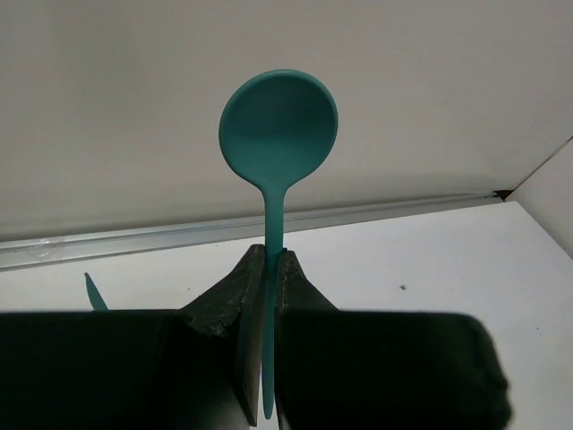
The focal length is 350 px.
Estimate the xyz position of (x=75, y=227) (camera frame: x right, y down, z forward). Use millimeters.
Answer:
(-303, 14, 502)

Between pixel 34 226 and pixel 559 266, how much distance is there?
1.021 metres

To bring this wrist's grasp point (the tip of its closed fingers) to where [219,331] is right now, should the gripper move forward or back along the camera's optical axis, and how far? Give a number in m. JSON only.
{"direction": "back", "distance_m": 0.087}

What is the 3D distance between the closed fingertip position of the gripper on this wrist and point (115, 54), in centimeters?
29.8

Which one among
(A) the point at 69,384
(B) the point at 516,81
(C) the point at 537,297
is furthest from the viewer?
(C) the point at 537,297

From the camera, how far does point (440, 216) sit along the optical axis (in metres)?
0.779

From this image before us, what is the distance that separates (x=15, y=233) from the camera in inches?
18.53

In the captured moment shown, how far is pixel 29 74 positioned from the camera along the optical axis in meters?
0.322

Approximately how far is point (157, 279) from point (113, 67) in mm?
268

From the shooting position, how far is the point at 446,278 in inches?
25.74

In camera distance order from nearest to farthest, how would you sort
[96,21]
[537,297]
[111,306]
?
[96,21]
[111,306]
[537,297]

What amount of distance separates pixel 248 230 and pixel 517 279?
563 millimetres

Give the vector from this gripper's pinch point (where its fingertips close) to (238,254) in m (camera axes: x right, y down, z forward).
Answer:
(-0.068, 0.040, 0.396)

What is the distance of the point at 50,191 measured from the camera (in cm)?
43.6

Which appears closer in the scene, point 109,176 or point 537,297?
point 109,176

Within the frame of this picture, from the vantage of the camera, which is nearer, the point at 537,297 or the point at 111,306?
the point at 111,306

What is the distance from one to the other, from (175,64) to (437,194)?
66.4cm

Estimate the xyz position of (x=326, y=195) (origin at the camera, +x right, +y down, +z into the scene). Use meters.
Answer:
(0.074, -0.042, 0.660)

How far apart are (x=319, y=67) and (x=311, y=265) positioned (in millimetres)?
301

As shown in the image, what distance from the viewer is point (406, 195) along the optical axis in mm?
769

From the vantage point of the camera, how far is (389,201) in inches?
30.01

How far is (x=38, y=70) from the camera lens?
32.2 centimetres

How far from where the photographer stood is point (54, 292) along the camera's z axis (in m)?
0.425

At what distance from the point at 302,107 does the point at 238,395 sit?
0.295ft

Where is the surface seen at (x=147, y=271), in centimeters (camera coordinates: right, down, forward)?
(-19.1, 7.3, 48.0)

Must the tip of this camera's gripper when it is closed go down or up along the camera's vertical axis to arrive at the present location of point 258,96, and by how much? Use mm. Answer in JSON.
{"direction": "up", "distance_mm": 57}

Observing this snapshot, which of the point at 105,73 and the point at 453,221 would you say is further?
the point at 453,221
